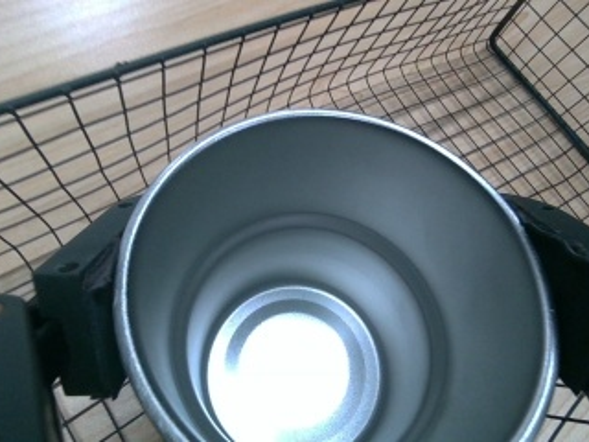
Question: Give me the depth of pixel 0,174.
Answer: Estimated at 16.9 cm.

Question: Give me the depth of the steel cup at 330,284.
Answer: Estimated at 10.6 cm.

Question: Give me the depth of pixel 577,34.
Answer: Estimated at 28.8 cm.

